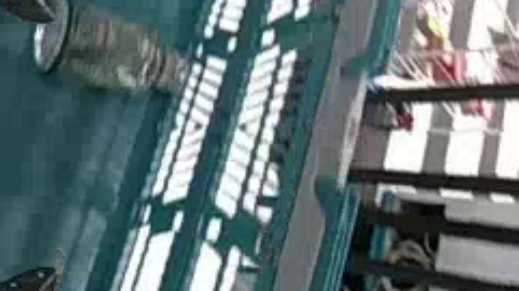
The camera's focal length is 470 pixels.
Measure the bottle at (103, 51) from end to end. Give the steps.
Physical span ~ 14.6 cm
Opposite edges: (37, 28), (183, 79)
Span in the image = sqrt((183 - 37)**2 + (79 - 28)**2) = 155 px
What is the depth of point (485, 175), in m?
1.457
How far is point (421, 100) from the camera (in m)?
1.696
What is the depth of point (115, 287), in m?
0.433
